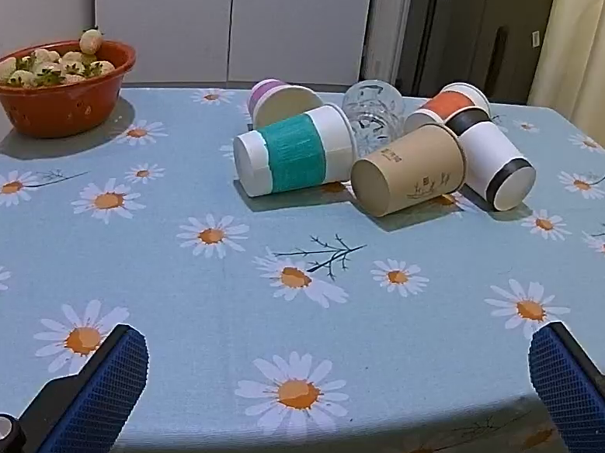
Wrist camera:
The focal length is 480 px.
<question>If the image were rotated 180 degrees, which side would the brown cup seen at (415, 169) be on, left or right?</question>
<answer>Left</answer>
<question>For the brown cup to come early in a sideways sweep across the picture, which side should the sweep start on, left or right?</question>
<answer>Right</answer>
